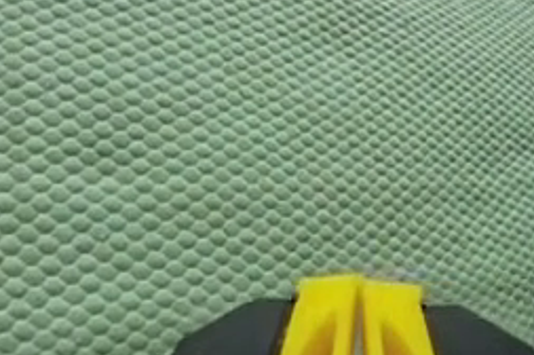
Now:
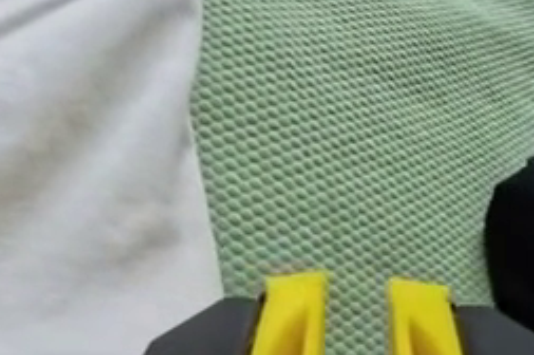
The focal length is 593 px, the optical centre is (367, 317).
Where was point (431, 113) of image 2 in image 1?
out of view
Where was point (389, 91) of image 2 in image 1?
out of view
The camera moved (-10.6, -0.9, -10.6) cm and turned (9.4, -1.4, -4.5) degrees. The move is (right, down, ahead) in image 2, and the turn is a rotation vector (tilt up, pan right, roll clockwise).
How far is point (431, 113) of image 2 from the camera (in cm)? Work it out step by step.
Same point in image 1: out of view, so can't triangulate
Estimated depth ≈ 39.6 cm
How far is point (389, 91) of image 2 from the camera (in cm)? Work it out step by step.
Same point in image 1: out of view, so can't triangulate
Estimated depth ≈ 37.3 cm
